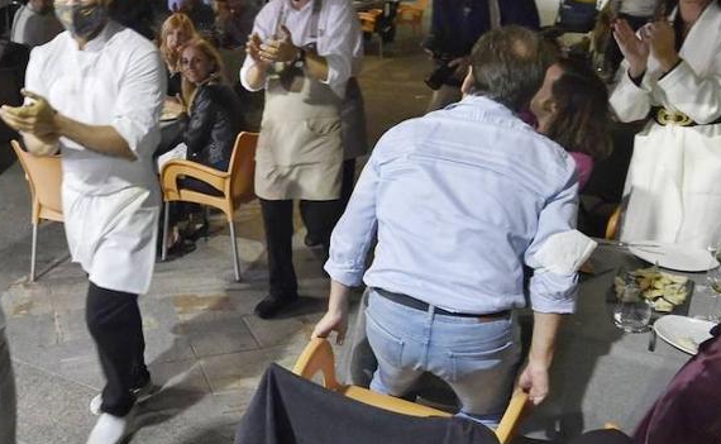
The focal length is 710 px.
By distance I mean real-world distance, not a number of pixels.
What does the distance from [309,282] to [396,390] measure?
7.16 feet

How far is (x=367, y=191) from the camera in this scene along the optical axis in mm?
2390

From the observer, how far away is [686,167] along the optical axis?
10.8 feet

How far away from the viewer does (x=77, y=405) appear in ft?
10.6

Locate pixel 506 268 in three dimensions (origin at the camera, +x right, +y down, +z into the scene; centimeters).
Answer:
(40, 14, 222)

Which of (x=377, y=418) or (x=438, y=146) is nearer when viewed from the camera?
(x=377, y=418)

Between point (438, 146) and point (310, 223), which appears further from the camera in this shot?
point (310, 223)

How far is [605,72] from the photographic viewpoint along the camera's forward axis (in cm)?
662

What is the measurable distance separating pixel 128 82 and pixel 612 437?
1989 millimetres

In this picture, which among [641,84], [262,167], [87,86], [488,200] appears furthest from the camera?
[262,167]

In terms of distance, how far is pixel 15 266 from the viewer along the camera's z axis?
4.47 meters

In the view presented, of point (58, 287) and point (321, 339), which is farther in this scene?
point (58, 287)

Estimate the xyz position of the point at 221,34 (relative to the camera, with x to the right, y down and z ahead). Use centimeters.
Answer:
(-217, -292, 1092)

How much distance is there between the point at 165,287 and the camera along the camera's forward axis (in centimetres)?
440

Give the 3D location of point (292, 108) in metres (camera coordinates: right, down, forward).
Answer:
(-0.38, -0.62, 3.88)

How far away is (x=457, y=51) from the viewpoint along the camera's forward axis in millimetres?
5468

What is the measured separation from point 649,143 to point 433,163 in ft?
4.98

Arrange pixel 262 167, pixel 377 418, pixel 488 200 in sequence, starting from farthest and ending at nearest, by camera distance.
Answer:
pixel 262 167 > pixel 488 200 > pixel 377 418

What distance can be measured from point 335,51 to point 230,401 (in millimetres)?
1948

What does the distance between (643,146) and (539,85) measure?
1323 millimetres

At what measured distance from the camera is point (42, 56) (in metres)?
2.81

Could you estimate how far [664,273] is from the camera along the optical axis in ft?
9.20

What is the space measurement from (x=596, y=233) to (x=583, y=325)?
6.08 ft
